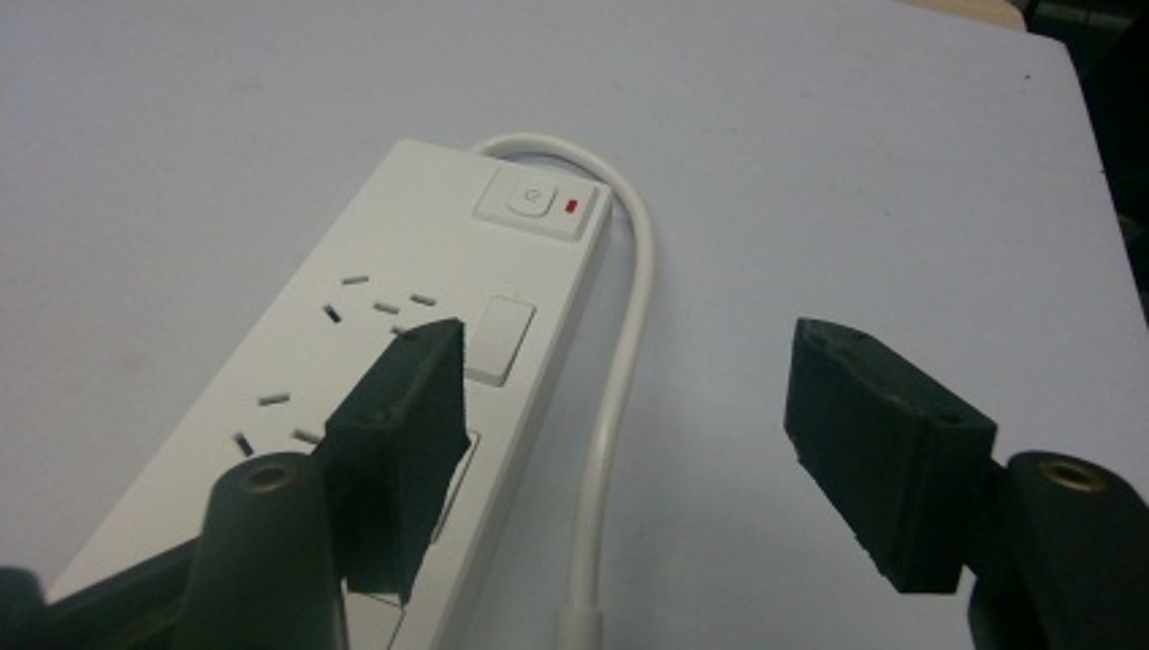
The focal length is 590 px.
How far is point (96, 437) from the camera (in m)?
0.176
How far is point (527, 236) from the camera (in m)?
0.197
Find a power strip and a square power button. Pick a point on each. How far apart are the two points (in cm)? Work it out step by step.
Power strip: pixel (464, 239), depth ≈ 19.5 cm
Square power button: pixel (532, 201), depth ≈ 20.3 cm
Difference across the image ≈ 2.6 cm
Depth difference = 20.3 - 19.5 = 0.8 cm
Distance = √(difference across the image² + depth difference²) = √(2.6² + 0.8²) = 2.7 cm
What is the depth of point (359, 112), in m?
0.273
